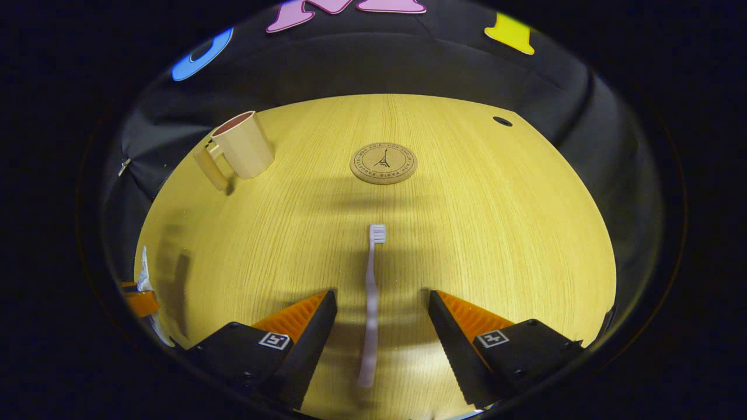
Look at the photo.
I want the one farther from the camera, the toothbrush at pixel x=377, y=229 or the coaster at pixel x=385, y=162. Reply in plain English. In this photo, of the toothbrush at pixel x=377, y=229 and the coaster at pixel x=385, y=162, the more distant one is the coaster.
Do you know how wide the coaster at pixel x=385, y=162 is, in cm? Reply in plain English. The real-world width of the coaster at pixel x=385, y=162 is close to 9.4 centimeters.
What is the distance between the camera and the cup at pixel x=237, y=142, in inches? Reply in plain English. Along the camera's viewing axis, the cup at pixel x=237, y=142 is 7.5 inches out.
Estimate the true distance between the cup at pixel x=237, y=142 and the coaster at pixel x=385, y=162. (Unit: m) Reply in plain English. Taking depth into account, the cup at pixel x=237, y=142 and the coaster at pixel x=385, y=162 are 0.220 meters apart.
